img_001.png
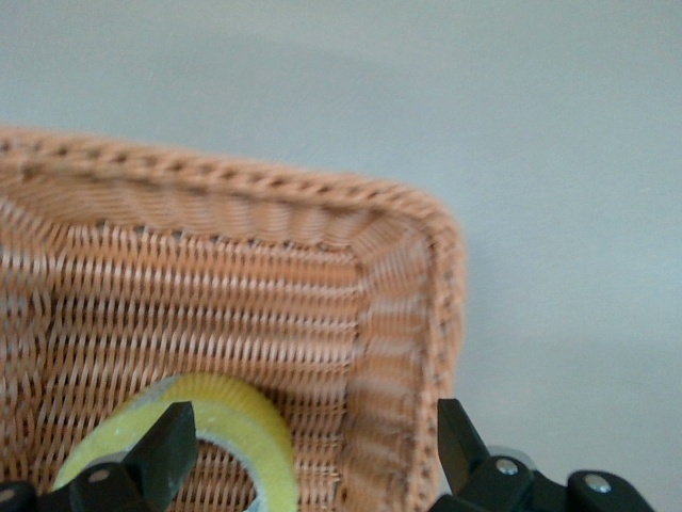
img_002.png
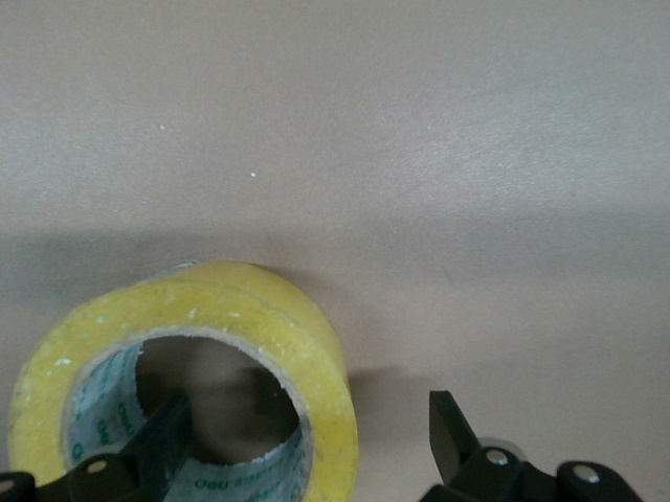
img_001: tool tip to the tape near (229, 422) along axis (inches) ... 1.2
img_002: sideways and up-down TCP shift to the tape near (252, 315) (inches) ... left by 0.6, up by 1.8
